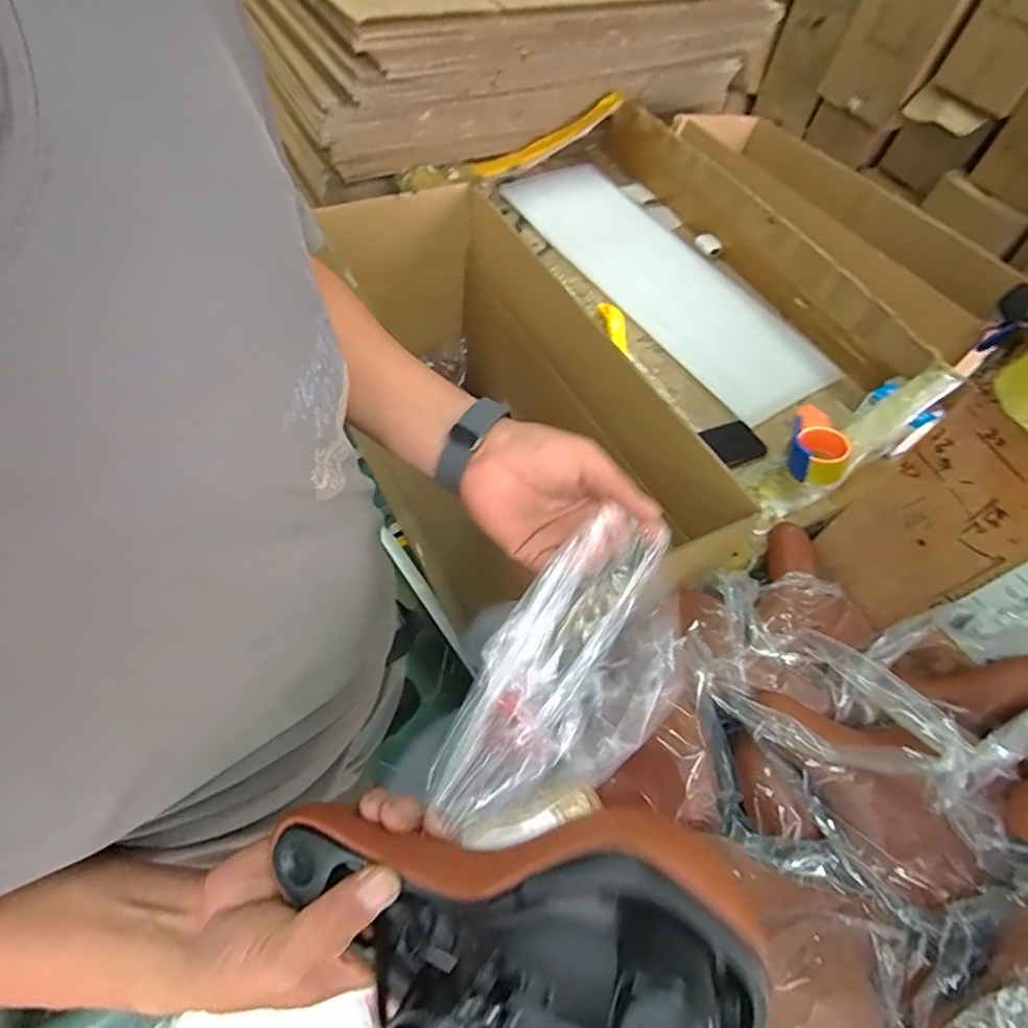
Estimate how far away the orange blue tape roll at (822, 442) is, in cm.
95.3
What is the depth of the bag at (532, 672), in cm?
36.3
